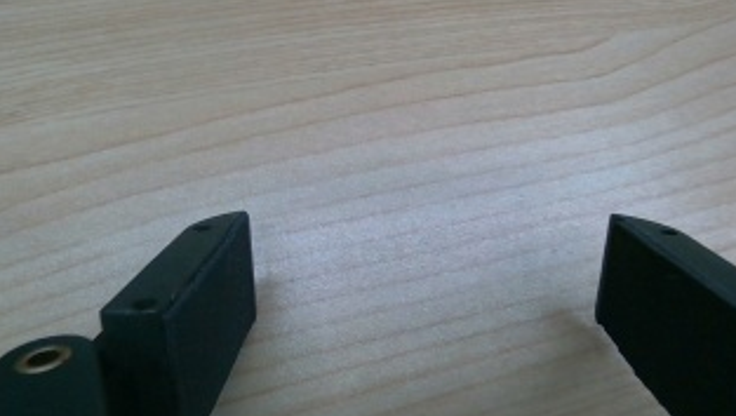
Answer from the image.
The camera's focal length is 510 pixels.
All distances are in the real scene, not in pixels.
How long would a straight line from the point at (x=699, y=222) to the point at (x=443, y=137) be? 6.5 centimeters
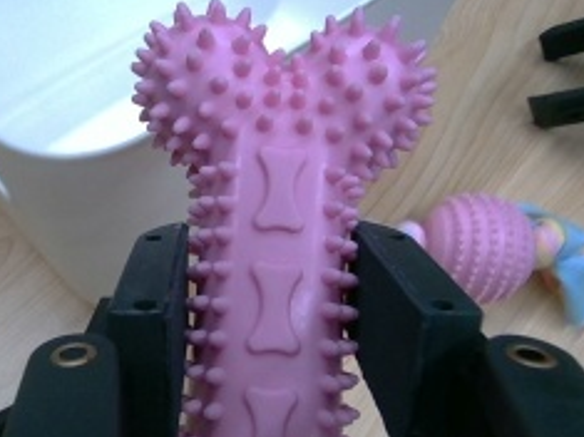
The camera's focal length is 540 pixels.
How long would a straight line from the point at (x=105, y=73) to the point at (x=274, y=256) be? 30.0 centimeters
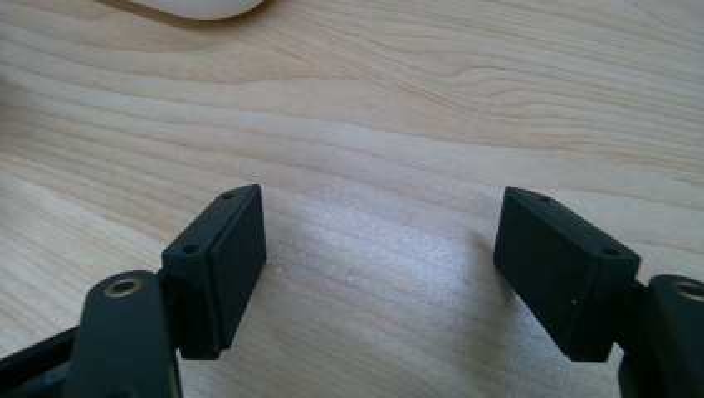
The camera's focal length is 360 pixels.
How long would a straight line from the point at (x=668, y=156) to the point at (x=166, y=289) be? 15.4 centimeters
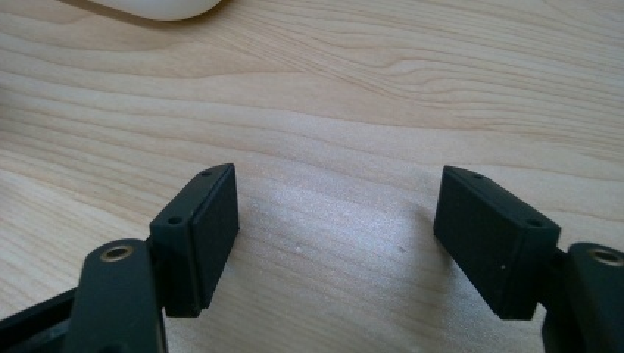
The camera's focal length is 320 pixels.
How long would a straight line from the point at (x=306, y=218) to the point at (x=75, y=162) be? 8.8 centimeters
